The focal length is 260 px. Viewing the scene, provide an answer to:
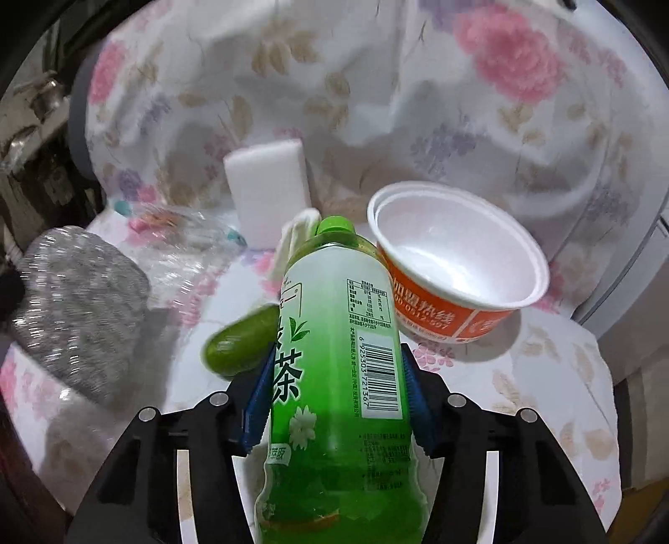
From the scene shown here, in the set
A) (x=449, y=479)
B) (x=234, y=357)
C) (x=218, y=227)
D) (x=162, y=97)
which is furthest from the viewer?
(x=218, y=227)

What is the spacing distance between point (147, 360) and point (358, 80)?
274mm

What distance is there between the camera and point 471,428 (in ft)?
0.20

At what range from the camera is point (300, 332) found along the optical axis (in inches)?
4.03

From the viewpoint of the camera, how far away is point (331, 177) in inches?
9.09

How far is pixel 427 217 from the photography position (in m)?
0.22

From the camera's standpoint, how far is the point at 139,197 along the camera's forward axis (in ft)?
0.89

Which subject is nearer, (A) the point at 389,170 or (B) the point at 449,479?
(B) the point at 449,479

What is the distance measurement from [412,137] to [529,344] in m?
0.21

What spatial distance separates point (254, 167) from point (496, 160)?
0.696ft

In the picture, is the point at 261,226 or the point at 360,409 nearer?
the point at 360,409

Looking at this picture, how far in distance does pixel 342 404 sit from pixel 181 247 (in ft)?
0.87

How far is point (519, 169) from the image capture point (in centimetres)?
17.0

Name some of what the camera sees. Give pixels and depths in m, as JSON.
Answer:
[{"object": "empty orange-and-white bowl", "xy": [456, 268], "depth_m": 0.229}, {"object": "white sponge block", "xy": [268, 197], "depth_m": 0.214}, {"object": "small green fruit", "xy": [238, 343], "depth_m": 0.138}, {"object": "green tea bottle", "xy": [335, 335], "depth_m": 0.097}, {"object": "floral-covered chair seat", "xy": [544, 398], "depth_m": 0.145}]

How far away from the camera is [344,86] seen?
0.16m

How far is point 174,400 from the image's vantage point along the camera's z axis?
13.5 centimetres

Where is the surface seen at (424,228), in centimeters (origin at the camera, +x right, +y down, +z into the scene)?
(8.1, -5.2, 22.4)

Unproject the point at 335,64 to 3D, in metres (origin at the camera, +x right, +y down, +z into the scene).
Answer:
(-0.001, -0.178, 0.151)
